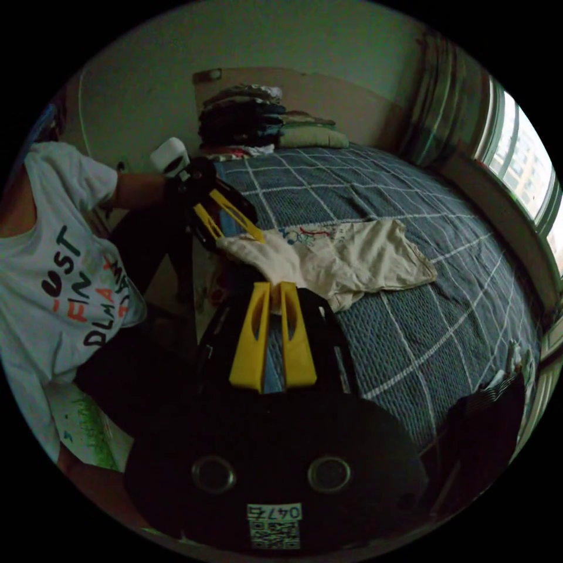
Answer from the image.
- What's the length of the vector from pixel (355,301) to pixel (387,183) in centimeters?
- The direct distance between pixel (355,301) and pixel (387,183) works out to 75.2 cm.
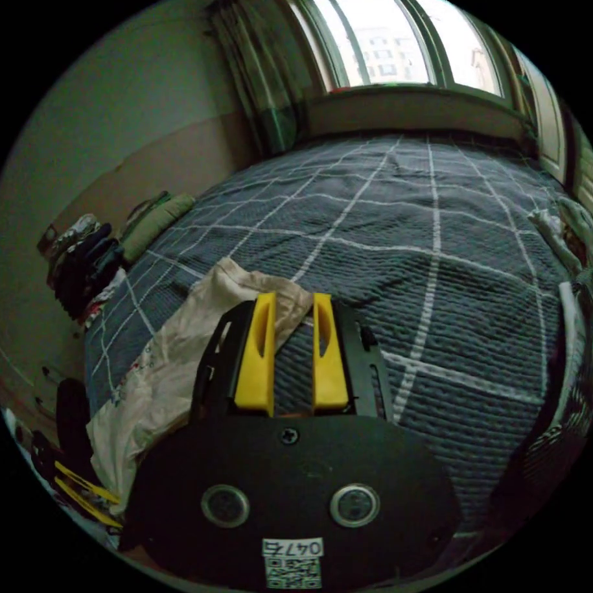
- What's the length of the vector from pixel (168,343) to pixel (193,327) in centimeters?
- The direct distance between pixel (168,343) and pixel (193,327) works out to 6.2 cm.
